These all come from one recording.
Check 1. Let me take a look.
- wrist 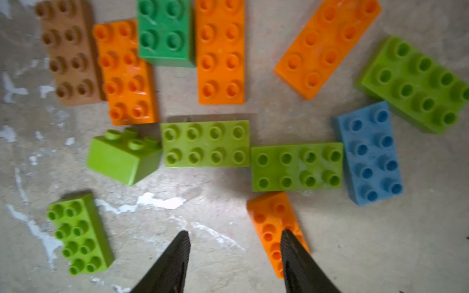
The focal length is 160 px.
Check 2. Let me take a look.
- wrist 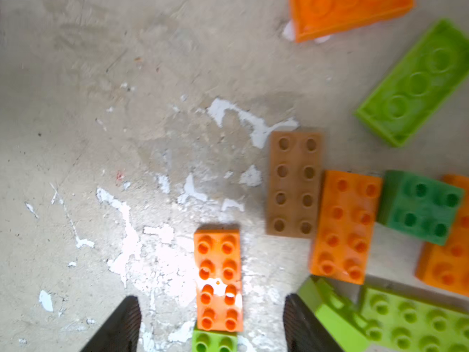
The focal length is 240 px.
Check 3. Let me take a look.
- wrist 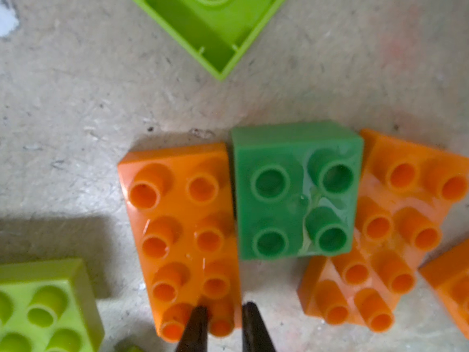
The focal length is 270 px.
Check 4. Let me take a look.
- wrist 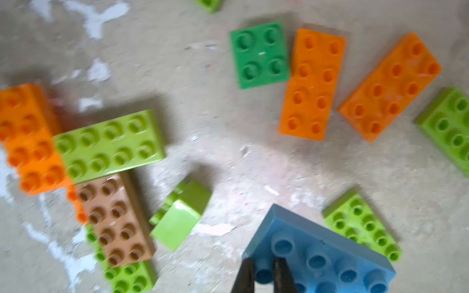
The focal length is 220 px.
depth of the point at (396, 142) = 15 centimetres.
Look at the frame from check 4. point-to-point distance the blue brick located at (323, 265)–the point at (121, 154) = 13 centimetres.
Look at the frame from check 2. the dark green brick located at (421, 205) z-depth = 15 centimetres.
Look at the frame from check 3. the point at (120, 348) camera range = 12 centimetres.
